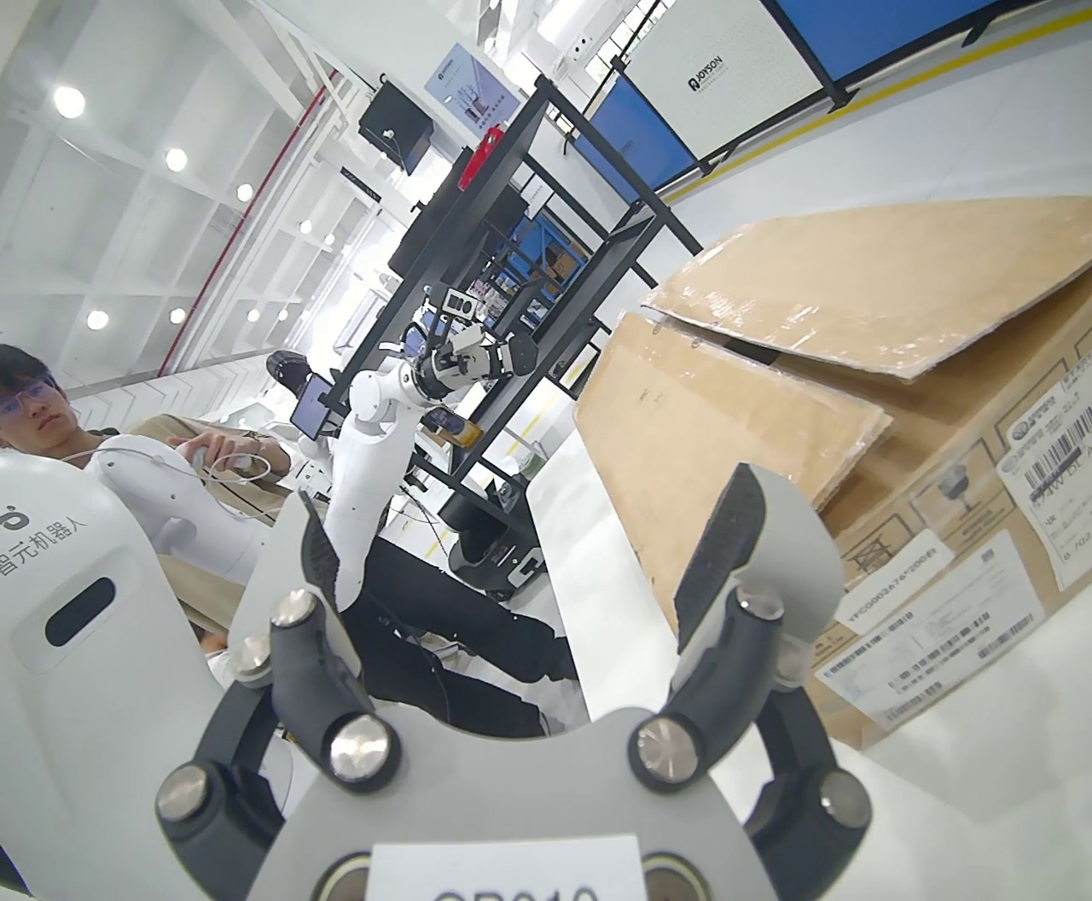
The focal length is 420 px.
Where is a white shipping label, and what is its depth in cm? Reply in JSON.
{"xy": [926, 555], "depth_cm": 15.7}
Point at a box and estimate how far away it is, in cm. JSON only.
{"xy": [923, 398], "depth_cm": 15.1}
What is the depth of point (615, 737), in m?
0.061
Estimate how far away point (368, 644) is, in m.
0.888
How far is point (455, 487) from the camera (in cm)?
101.7
